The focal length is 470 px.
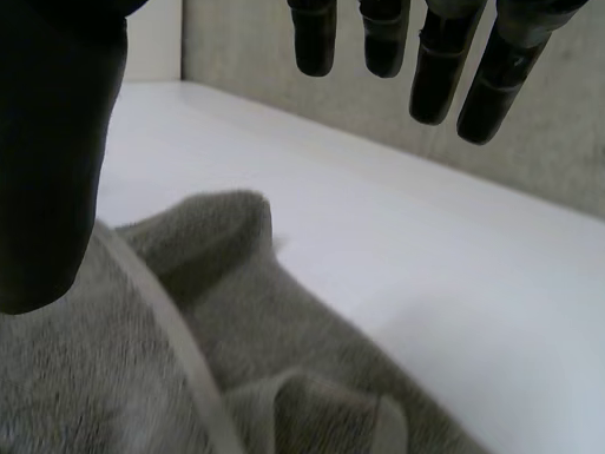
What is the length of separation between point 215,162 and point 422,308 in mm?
332

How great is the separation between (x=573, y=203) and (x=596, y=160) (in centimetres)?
5.6

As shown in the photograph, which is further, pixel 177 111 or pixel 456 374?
pixel 177 111

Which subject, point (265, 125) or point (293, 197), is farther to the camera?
point (265, 125)

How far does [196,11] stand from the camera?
92.7cm

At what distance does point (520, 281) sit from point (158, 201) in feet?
1.17

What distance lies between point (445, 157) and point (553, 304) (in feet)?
1.06

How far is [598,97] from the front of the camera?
0.54 metres

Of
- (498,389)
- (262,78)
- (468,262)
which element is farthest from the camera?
(262,78)

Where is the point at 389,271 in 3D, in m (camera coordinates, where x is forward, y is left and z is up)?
(0.405, -0.076, -0.039)

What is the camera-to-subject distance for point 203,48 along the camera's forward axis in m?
0.94

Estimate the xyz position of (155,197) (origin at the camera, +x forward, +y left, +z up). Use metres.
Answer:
(0.480, 0.153, 0.030)

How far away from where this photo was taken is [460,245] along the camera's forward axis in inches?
18.14

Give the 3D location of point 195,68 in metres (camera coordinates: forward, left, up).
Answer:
(0.974, 0.224, 0.329)

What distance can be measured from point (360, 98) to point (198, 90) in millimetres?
359

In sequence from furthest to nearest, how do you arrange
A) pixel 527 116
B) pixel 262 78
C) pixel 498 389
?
1. pixel 262 78
2. pixel 527 116
3. pixel 498 389

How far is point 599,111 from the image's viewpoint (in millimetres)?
540

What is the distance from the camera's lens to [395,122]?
2.325ft

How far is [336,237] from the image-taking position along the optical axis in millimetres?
446

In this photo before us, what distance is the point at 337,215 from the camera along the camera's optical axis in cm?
48.7

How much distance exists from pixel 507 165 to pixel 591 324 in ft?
0.97

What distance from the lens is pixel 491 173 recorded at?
0.64m

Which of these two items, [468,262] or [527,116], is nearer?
[468,262]
